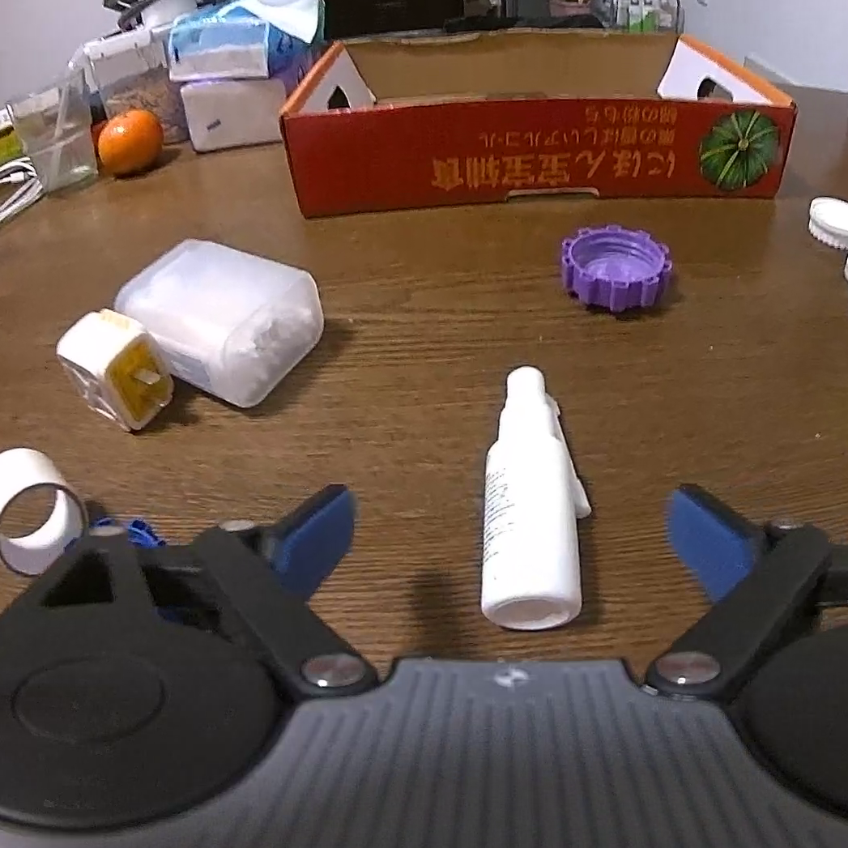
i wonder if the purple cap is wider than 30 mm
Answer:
Yes.
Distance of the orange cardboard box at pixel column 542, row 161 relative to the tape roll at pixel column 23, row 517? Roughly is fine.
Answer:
339 mm.
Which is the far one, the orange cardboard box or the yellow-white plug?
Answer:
The orange cardboard box.
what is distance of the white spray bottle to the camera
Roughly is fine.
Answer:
174 mm.
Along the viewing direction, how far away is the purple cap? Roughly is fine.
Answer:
299 mm.
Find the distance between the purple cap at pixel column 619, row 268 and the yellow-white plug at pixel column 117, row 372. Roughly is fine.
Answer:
238 mm.
